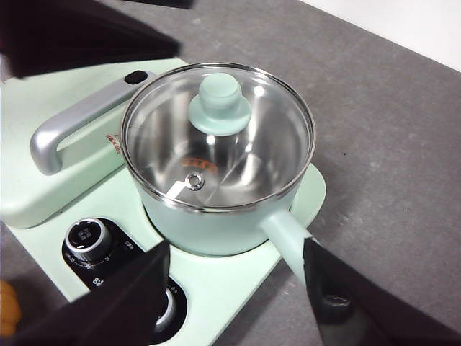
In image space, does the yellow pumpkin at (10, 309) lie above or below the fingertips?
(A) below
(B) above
(A) below
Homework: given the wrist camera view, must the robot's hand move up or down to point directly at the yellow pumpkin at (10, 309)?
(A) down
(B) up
(A) down
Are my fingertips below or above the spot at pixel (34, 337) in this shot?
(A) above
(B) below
(A) above
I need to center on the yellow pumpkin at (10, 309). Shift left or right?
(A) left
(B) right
(A) left
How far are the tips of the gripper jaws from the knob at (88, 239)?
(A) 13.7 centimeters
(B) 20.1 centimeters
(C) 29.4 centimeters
(B) 20.1 centimeters
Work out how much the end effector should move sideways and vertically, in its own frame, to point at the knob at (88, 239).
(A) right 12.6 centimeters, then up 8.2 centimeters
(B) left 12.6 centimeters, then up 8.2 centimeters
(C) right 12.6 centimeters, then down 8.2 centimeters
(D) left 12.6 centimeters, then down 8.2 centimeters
(D) left 12.6 centimeters, then down 8.2 centimeters
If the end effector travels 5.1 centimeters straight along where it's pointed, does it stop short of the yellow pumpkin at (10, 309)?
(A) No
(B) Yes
(B) Yes
